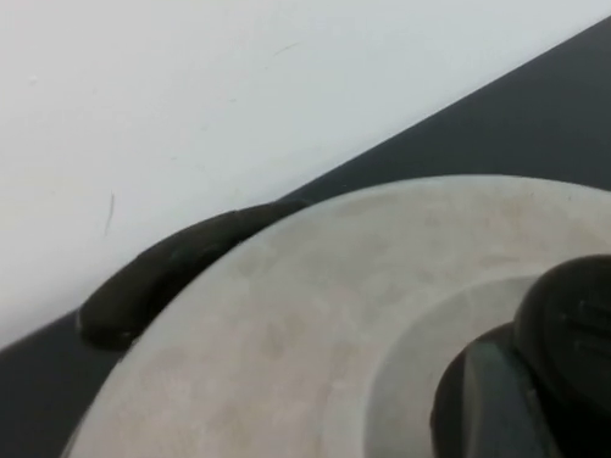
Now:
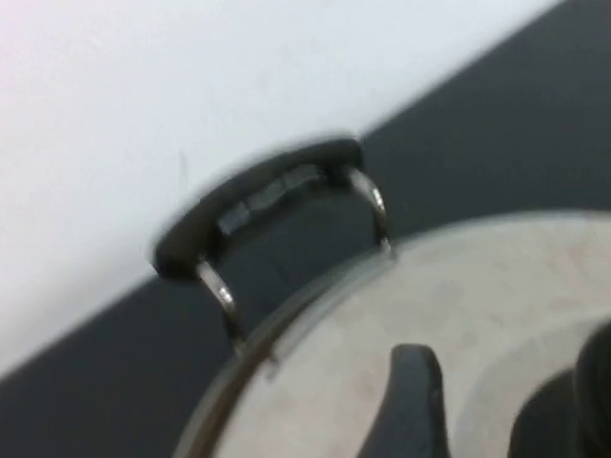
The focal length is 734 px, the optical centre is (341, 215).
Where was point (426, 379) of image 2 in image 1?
on the gripper
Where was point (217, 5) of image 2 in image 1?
[178, 38]
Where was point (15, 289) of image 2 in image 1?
out of view
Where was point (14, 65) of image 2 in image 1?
out of view
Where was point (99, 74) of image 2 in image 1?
[43, 97]
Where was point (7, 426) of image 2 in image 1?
out of view
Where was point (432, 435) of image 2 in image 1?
on the gripper
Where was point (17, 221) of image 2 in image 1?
out of view
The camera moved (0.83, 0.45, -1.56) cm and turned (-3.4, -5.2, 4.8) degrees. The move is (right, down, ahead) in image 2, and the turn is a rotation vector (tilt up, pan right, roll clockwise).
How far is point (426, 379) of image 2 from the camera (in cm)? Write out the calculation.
Match in image 1: it moves with the camera, so can't triangulate
Depth by eye ≈ 9.8 cm
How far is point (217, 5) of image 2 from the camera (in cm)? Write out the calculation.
Match in image 1: (178, 38)
Lens distortion: small
Corrected for the turn = (178, 38) rotated by (3.4, 5.2, -4.8) degrees = (229, 6)
Disparity in x = 229 - 217 = 12 px
Pixels from centre = 229 - 341 = -112 px
Depth = (focal length * move right - pixels from centre * move ahead) / disparity = (734 * 0.83 - (-112) * (-1.56)) / 12 = (609.22 - 174.72) / 12 = 434.5 / 12 = 36.2 cm
